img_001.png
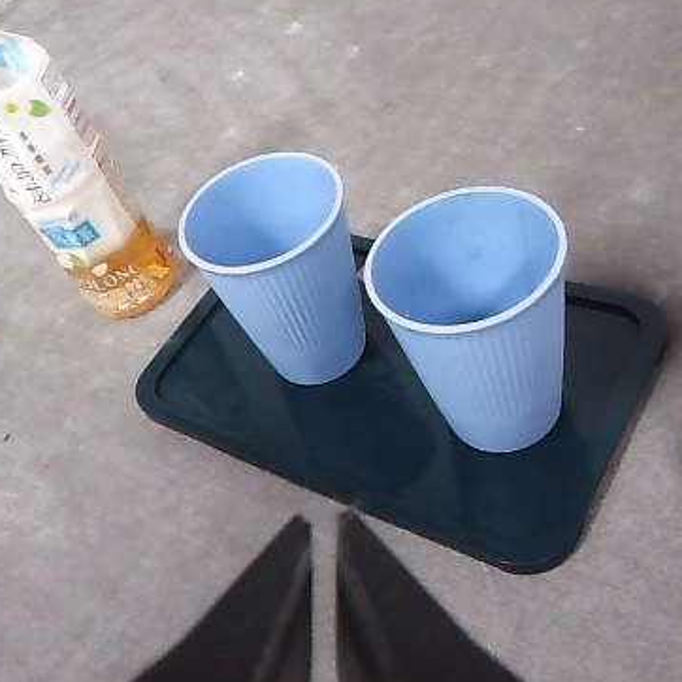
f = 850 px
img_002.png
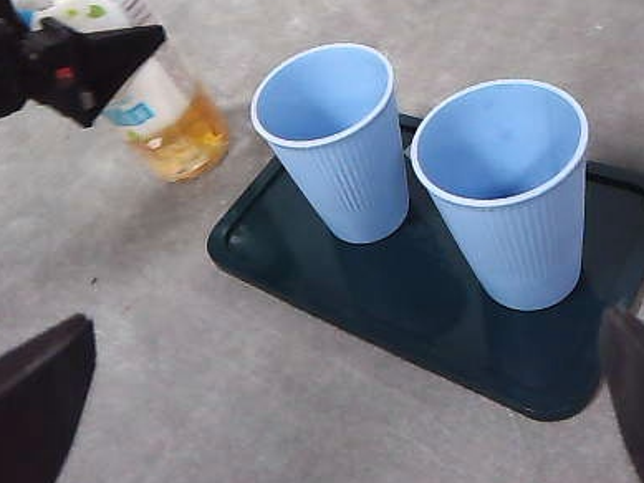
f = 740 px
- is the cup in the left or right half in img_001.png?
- Right
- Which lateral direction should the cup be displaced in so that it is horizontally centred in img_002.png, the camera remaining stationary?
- Left
